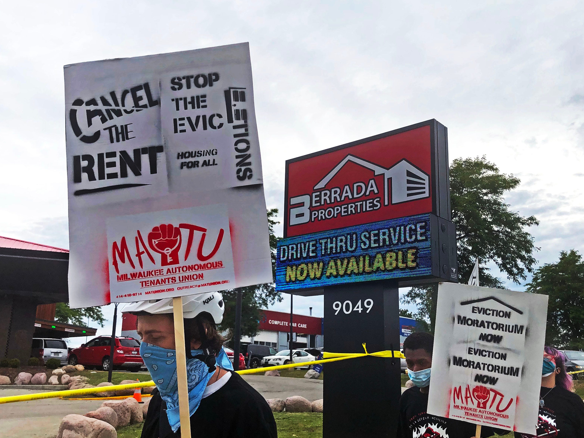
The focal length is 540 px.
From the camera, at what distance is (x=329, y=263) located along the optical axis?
8.92m

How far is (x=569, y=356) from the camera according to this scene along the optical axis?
25111 millimetres

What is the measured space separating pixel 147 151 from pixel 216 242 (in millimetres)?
477

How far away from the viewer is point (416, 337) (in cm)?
433

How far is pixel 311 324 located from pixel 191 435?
57.7m

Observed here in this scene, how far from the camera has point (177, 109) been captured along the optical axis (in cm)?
229

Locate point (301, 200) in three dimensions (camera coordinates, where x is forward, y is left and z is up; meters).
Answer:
(9.81, -0.17, 0.33)

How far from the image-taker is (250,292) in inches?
1475

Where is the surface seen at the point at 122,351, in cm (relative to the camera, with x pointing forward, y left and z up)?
(2192, 684, -535)

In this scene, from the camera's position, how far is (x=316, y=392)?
17.7 m

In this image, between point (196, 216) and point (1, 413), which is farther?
point (1, 413)

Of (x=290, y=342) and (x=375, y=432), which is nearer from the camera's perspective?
(x=375, y=432)

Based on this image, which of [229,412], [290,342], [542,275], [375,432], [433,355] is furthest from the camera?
[542,275]

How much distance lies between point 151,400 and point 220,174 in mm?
1209

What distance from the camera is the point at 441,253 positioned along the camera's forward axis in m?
7.77

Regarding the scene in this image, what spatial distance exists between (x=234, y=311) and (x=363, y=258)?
29.6 meters

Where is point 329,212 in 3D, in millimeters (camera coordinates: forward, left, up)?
(9284, -652, 114)

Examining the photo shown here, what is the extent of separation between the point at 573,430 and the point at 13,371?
20.5m

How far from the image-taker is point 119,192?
224cm

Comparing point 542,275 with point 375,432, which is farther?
point 542,275

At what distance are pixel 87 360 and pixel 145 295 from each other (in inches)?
921

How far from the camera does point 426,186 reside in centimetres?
825

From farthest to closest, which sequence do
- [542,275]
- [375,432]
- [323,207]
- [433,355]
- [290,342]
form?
[542,275]
[290,342]
[323,207]
[375,432]
[433,355]
